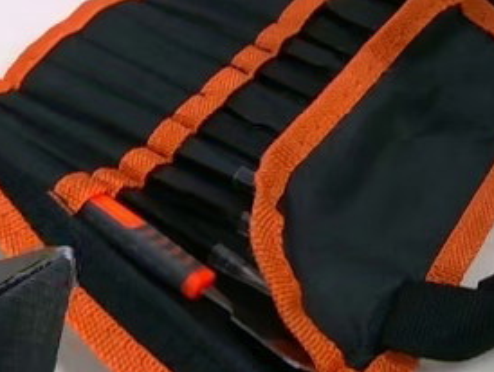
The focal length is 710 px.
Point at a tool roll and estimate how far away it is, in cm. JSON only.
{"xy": [278, 138], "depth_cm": 21.2}
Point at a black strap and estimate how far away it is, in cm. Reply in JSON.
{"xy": [439, 322], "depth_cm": 17.3}
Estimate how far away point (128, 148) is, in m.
0.211
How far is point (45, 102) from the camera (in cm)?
22.3
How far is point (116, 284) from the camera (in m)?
0.176
